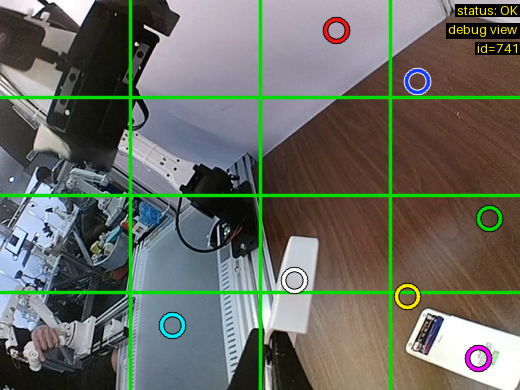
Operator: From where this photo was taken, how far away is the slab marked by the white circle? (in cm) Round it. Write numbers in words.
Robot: seven centimetres
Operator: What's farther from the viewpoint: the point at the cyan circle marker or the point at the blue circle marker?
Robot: the point at the cyan circle marker
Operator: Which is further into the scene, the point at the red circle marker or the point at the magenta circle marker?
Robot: the point at the red circle marker
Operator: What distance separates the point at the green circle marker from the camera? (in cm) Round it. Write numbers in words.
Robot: twenty-six centimetres
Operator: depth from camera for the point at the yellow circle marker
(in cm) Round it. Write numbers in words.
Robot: twenty-nine centimetres
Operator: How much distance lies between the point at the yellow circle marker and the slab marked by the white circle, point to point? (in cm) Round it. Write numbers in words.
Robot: twenty-nine centimetres
